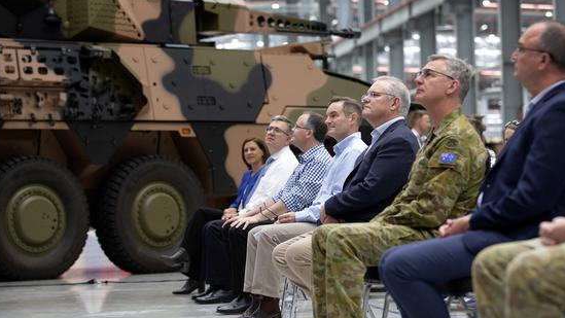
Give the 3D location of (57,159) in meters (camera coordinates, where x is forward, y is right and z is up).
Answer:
(12.56, -2.16, 0.00)

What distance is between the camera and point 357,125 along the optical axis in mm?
7403

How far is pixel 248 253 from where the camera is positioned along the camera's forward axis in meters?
7.88

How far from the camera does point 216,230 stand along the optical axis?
9.16m

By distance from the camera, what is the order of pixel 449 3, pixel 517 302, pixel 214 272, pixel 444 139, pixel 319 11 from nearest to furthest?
1. pixel 517 302
2. pixel 444 139
3. pixel 214 272
4. pixel 449 3
5. pixel 319 11

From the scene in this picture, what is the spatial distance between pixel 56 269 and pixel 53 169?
0.92 m

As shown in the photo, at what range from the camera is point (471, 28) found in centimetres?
2097

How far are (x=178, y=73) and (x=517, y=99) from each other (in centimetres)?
742

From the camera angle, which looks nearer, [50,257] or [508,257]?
[508,257]

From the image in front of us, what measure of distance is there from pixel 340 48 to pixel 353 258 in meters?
24.8

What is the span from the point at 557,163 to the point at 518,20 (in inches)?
575

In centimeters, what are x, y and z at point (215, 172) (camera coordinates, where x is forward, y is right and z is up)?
(1317, -67, -13)

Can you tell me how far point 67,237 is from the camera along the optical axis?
1201cm

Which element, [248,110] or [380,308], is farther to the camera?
[248,110]

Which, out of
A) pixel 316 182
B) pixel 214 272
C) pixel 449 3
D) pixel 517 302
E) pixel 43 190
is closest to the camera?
pixel 517 302

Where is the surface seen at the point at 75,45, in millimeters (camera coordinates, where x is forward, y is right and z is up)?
(12268, -1939, 1061)

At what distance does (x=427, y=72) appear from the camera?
5783 millimetres

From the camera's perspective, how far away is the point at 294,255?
680 centimetres

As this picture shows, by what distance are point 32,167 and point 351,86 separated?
3.95m

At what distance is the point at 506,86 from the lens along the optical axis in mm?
18987

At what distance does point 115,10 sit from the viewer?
12.7 meters

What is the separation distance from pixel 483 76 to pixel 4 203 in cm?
1202

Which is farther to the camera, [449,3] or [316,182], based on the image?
[449,3]
